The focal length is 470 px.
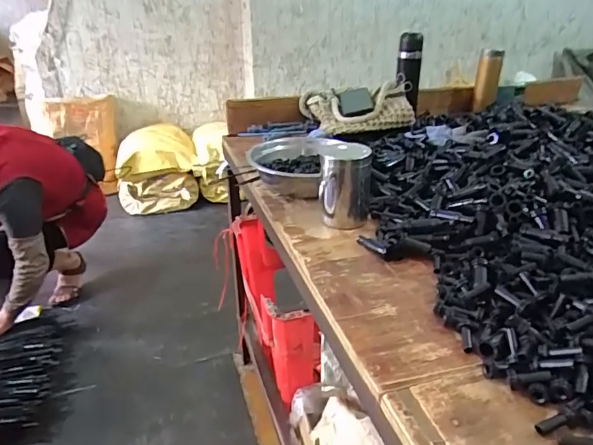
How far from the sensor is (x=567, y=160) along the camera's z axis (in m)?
0.74

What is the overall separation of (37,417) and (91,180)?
0.77m

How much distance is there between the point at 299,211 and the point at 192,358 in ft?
2.91

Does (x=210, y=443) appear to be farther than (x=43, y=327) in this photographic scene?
No

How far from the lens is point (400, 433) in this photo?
0.41 meters

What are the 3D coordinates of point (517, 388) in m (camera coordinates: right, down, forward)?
(0.208, 0.156, 0.437)

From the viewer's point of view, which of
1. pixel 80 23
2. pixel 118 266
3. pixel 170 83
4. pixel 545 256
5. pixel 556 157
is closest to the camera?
pixel 545 256

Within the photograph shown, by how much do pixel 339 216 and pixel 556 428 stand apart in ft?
1.40

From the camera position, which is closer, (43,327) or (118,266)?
(43,327)

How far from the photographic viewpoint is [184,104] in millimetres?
2632

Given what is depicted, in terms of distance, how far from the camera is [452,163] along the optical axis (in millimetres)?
866

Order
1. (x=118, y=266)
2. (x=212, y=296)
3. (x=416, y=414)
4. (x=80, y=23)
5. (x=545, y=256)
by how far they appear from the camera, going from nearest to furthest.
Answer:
(x=416, y=414), (x=545, y=256), (x=212, y=296), (x=118, y=266), (x=80, y=23)

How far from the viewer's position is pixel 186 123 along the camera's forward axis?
273.6 centimetres

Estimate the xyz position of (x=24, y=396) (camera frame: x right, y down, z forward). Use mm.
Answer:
(-715, 459, 1224)

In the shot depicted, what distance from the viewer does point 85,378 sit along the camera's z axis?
142.5 cm

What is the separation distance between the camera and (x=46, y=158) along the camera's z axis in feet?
4.66

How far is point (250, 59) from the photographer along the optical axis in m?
2.71

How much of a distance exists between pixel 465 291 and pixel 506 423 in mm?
166

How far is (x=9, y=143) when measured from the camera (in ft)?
4.40

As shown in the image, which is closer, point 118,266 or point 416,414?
point 416,414

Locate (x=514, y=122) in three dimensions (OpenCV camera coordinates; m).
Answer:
(0.437, -0.200, 0.931)

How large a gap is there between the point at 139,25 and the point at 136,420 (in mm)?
2051

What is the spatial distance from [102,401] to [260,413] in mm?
459
